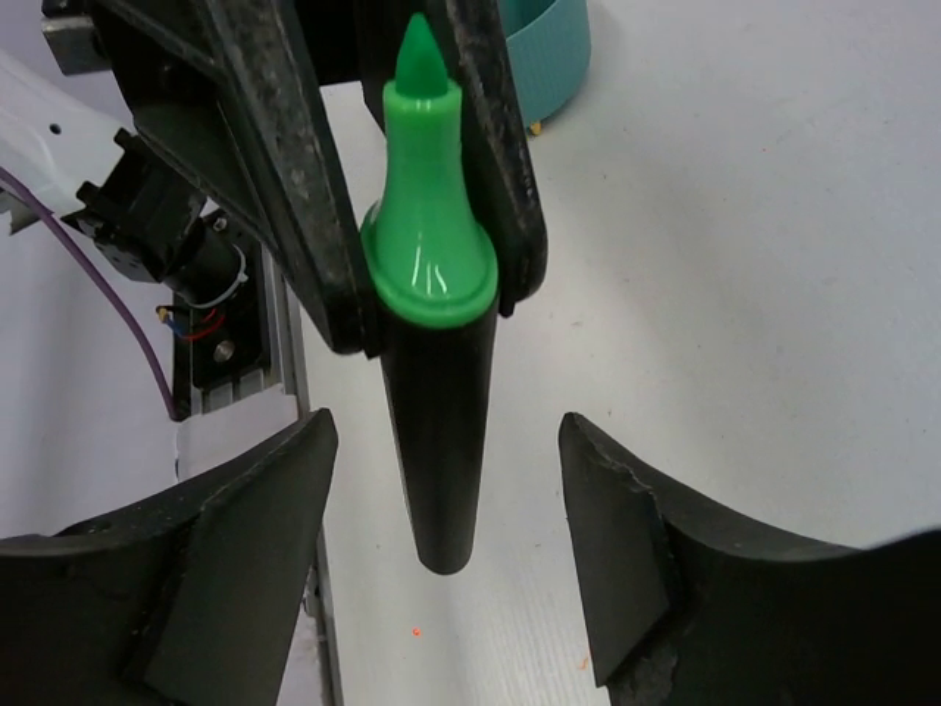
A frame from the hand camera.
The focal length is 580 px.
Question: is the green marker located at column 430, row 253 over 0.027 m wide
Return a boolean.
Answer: False

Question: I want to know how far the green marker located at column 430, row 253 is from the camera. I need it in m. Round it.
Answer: 0.07 m.

